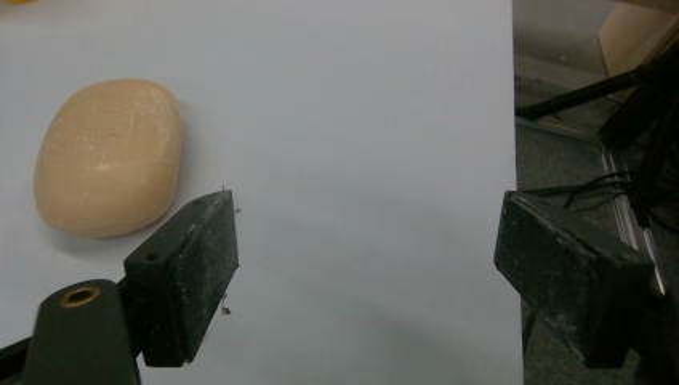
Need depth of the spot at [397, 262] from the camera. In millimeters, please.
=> Estimated at 148 millimeters.
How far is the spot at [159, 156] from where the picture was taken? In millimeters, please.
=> Estimated at 145 millimeters.
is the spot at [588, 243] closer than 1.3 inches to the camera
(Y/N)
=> N
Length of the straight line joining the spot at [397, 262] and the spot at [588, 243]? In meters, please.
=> About 0.088 meters apart.
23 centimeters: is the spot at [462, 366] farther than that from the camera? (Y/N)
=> N
